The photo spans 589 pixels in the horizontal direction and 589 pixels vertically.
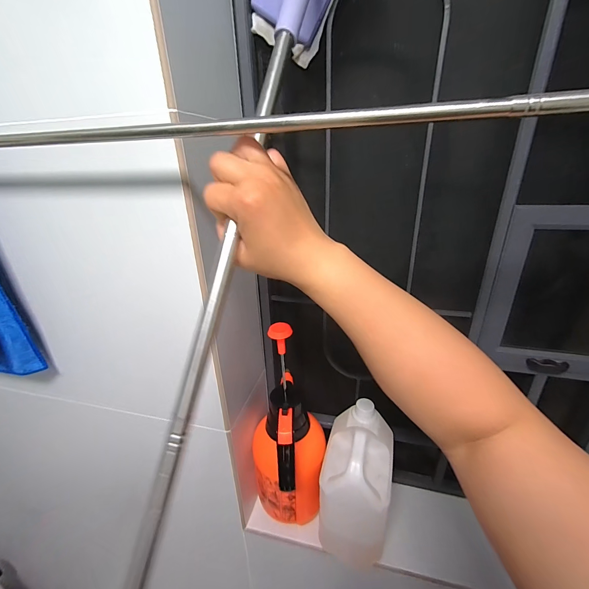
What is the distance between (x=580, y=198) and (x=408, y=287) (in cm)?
33.6

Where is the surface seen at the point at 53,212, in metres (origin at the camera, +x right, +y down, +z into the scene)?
(-0.336, -0.114, 0.415)

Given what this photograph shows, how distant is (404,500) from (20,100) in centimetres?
140.5

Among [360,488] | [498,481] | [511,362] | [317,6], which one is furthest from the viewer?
[511,362]

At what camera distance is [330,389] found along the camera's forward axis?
583 millimetres

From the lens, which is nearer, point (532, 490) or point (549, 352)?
point (532, 490)

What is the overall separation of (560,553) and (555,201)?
0.529 m

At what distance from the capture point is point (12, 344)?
39.0cm

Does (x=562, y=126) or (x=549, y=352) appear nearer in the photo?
(x=549, y=352)

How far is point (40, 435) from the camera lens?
98.5 cm

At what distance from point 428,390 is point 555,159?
485mm

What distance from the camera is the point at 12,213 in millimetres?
375

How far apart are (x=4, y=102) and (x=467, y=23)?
115.3 centimetres

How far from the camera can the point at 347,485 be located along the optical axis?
378 millimetres

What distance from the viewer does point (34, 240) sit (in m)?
0.401

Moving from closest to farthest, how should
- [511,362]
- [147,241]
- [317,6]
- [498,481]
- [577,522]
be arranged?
[577,522] → [498,481] → [317,6] → [511,362] → [147,241]

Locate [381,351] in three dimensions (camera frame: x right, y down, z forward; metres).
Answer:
(0.073, 0.048, 0.251)

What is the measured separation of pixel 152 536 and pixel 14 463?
1113 mm

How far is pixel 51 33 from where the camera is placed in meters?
0.849

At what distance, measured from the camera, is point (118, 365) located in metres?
0.530

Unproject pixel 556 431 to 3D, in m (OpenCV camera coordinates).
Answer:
(0.201, 0.105, 0.229)

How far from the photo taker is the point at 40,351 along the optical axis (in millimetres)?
414

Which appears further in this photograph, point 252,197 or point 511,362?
point 511,362
